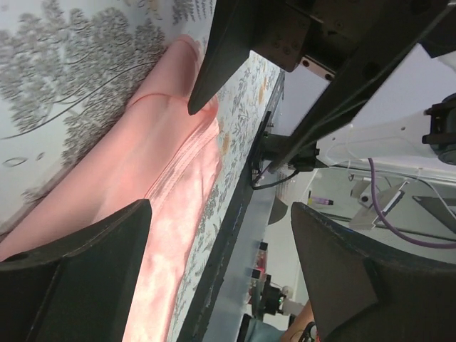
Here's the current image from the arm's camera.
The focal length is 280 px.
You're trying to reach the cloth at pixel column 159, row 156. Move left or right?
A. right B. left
B
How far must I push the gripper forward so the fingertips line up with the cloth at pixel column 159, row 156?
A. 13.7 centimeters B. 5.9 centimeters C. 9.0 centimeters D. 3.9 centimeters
B
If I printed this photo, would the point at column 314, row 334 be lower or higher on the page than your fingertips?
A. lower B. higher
A
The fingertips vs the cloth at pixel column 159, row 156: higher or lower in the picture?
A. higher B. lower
B
